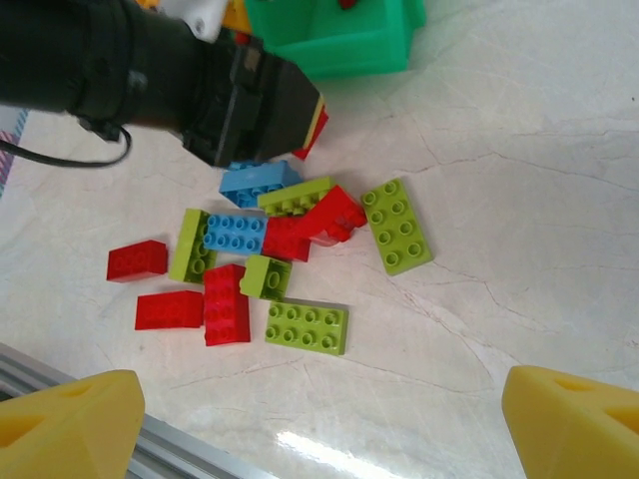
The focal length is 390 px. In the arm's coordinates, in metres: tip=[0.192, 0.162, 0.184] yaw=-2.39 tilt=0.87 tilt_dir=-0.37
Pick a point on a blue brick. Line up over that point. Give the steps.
Blue brick: pixel (232, 234)
Where the gripper would land: (452, 371)
Offset right in the picture ≈ -0.162 m
Offset up in the picture ≈ 0.111 m
Picture right, in the arm's axes = (cos(yaw), sin(yaw)) = (cos(-2.39), sin(-2.39)) = (-0.731, -0.683)
Picture up, in the arm's axes = (-sin(yaw), cos(yaw)) = (0.683, -0.731)
Move = offset right · picture right + offset up · picture up = -0.162 · (-0.731, -0.683) + 0.111 · (0.683, -0.731) = (0.194, 0.030) m
New position = tip + move = (0.192, 0.162) + (0.194, 0.030) = (0.386, 0.192) m
Length of the move = √(0.194² + 0.030²) = 0.196 m
Lined up already (within 0.02 m)? 0.196 ≥ 0.02, so no
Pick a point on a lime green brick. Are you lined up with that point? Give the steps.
Lime green brick: pixel (400, 239)
Where the gripper would land: (452, 371)
Offset right in the picture ≈ -0.022 m
Offset up in the picture ≈ 0.085 m
Picture right, in the arm's axes = (cos(yaw), sin(yaw)) = (cos(-2.39), sin(-2.39)) = (-0.731, -0.683)
Picture up, in the arm's axes = (-sin(yaw), cos(yaw)) = (0.683, -0.731)
Move = offset right · picture right + offset up · picture up = -0.022 · (-0.731, -0.683) + 0.085 · (0.683, -0.731) = (0.074, -0.047) m
New position = tip + move = (0.192, 0.162) + (0.074, -0.047) = (0.266, 0.115) m
Length of the move = √(0.074² + (-0.047)²) = 0.088 m
Lined up (within 0.02 m)? 0.088 ≥ 0.02, so no
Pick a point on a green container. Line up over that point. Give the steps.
Green container: pixel (331, 40)
Where the gripper would land: (452, 371)
Offset right in the picture ≈ -0.050 m
Offset up in the picture ≈ 0.233 m
Picture right, in the arm's axes = (cos(yaw), sin(yaw)) = (cos(-2.39), sin(-2.39)) = (-0.731, -0.683)
Picture up, in the arm's axes = (-sin(yaw), cos(yaw)) = (0.683, -0.731)
Move = offset right · picture right + offset up · picture up = -0.050 · (-0.731, -0.683) + 0.233 · (0.683, -0.731) = (0.196, -0.136) m
New position = tip + move = (0.192, 0.162) + (0.196, -0.136) = (0.388, 0.026) m
Length of the move = √(0.196² + (-0.136)²) = 0.239 m
Lined up already (within 0.02 m)? 0.239 ≥ 0.02, so no
